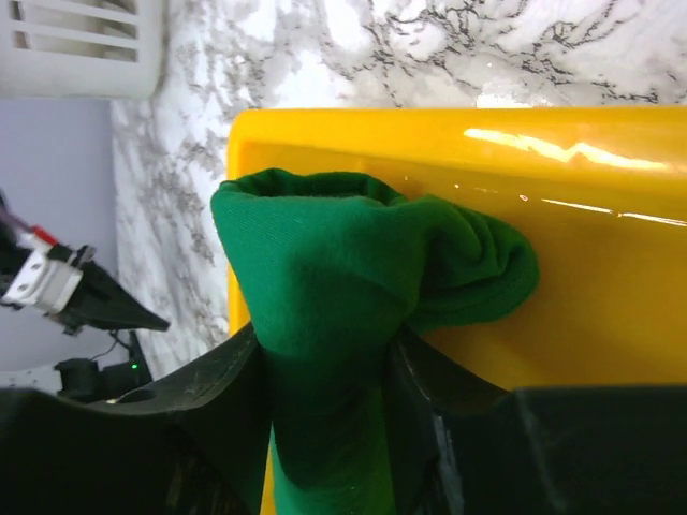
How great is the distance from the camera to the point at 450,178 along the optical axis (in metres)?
0.152

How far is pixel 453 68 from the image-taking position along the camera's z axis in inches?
6.07

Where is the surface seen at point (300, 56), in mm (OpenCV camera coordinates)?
(-26, -115, 237)

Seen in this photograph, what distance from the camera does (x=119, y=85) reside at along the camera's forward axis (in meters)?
0.432

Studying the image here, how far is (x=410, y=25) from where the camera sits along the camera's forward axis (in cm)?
16.9

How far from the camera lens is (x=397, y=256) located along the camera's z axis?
103mm

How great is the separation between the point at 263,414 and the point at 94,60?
0.426 metres

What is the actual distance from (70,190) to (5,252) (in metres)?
0.475

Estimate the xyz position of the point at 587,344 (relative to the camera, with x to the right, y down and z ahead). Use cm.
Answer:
(7.2, 2.5, 12.4)

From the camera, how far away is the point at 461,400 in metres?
0.068

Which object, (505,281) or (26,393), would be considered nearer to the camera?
(26,393)

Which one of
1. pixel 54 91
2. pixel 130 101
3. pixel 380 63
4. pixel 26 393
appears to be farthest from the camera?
pixel 130 101

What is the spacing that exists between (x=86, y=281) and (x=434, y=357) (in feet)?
1.405

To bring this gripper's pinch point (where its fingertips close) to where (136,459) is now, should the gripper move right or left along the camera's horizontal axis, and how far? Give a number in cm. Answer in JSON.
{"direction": "left", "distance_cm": 2.0}

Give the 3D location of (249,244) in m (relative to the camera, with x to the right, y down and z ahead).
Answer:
(-0.024, -0.004, 0.104)

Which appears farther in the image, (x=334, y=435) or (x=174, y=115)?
(x=174, y=115)

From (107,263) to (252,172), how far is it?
0.898 meters

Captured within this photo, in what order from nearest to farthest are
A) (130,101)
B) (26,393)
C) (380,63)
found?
(26,393), (380,63), (130,101)

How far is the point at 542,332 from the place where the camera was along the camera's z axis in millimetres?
134

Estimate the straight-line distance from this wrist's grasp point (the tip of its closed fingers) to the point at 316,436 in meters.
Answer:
0.043

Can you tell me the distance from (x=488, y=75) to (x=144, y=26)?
1.302 ft

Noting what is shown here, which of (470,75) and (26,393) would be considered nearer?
(26,393)

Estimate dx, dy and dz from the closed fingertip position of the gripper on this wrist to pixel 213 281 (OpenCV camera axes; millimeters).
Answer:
(-121, 1, 252)

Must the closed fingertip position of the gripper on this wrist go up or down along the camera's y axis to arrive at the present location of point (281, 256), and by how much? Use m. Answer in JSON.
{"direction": "up", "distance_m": 0.020}

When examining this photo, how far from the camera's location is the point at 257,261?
104 mm

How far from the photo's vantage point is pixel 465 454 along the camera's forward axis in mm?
50

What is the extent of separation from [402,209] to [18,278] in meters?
0.395
